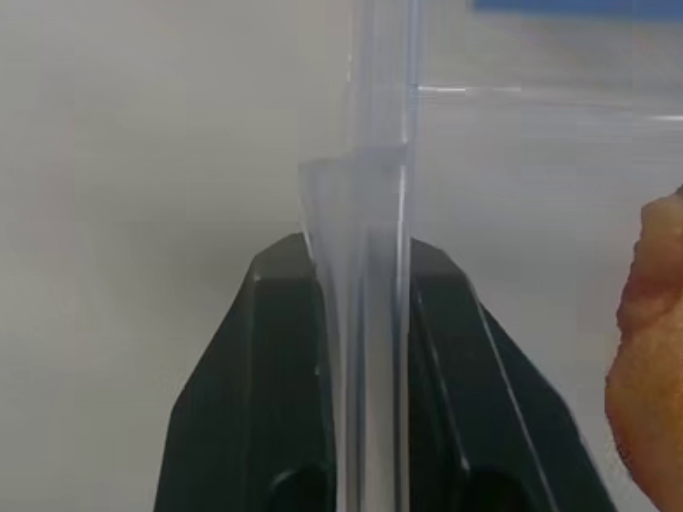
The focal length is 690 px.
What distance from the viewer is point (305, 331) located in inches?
2.76

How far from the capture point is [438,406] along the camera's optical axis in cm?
6.7

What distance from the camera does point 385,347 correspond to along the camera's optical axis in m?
0.081

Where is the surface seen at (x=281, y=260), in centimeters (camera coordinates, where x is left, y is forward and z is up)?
(0.7, 8.1, 0.0)

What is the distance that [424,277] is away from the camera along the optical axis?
80 mm

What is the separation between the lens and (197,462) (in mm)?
63

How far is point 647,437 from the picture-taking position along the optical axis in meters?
0.107

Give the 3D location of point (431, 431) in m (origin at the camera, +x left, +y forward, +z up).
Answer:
(-0.009, 0.068, -0.017)

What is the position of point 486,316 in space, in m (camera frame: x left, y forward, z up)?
(-0.016, 0.077, -0.006)

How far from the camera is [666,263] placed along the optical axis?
0.359 ft

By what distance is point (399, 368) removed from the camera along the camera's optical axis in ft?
0.252

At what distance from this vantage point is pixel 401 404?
7.6 cm
